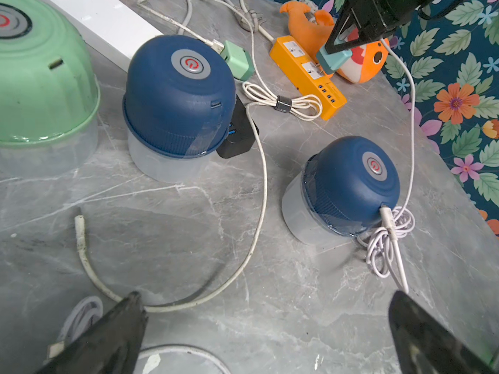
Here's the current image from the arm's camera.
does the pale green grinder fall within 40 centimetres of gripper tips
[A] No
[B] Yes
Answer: [B]
